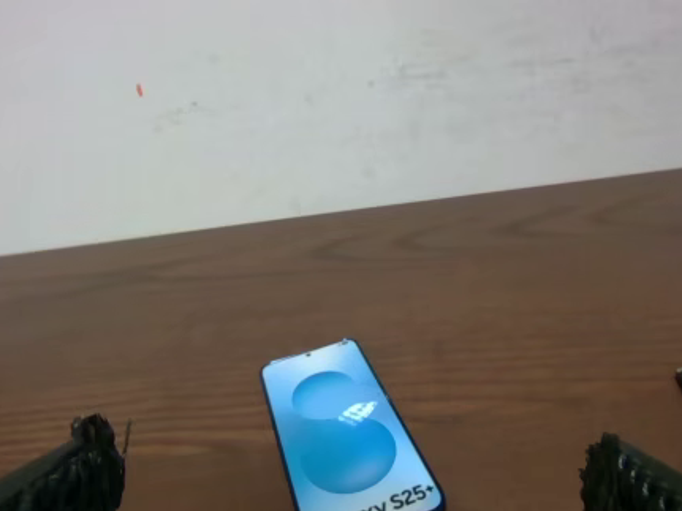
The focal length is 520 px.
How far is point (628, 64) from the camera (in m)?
0.553
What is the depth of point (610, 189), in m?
0.583
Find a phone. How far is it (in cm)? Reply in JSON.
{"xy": [367, 491], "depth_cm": 27.1}
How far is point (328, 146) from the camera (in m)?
0.577
